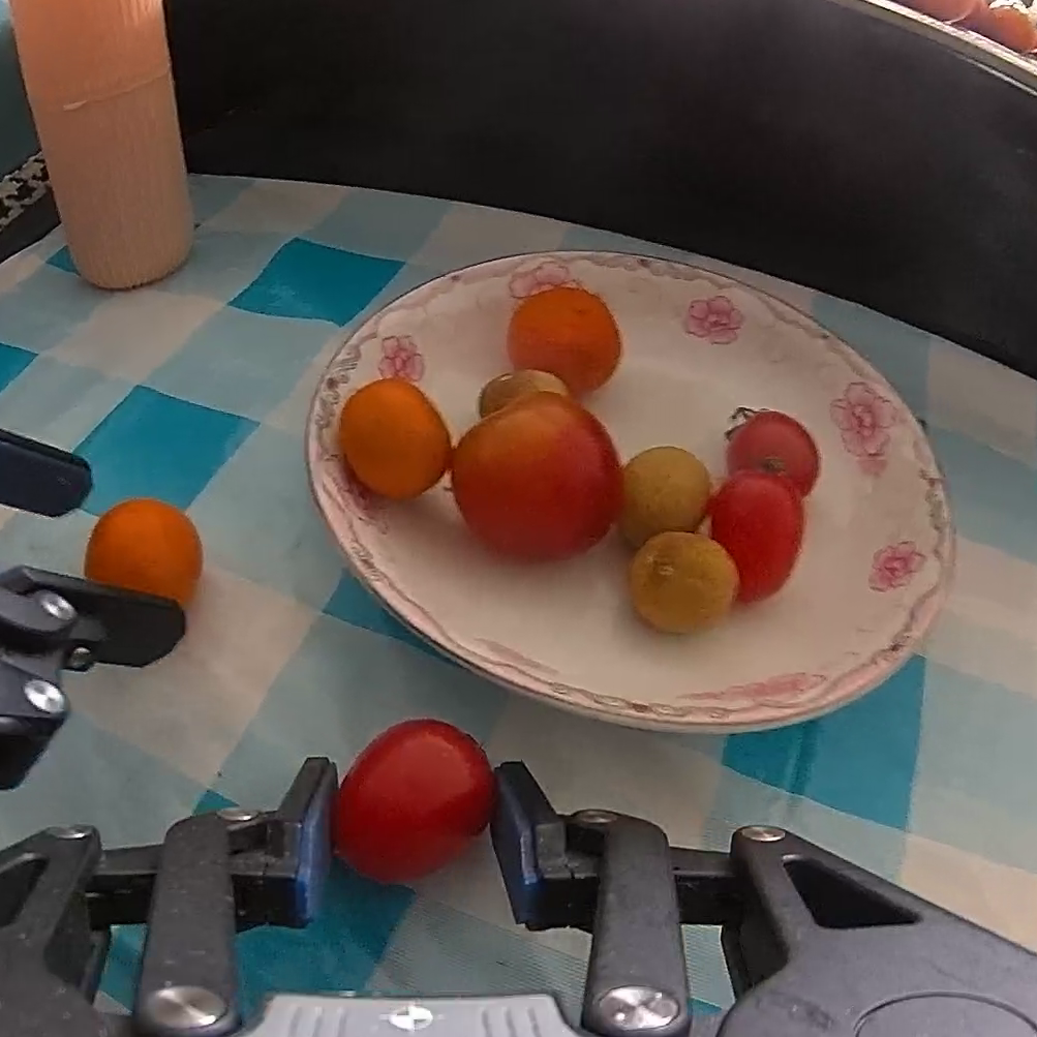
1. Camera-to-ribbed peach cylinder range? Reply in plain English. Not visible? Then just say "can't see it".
The ribbed peach cylinder sits about 22.6 cm away.
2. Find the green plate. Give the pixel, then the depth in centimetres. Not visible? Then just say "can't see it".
can't see it
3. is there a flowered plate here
yep
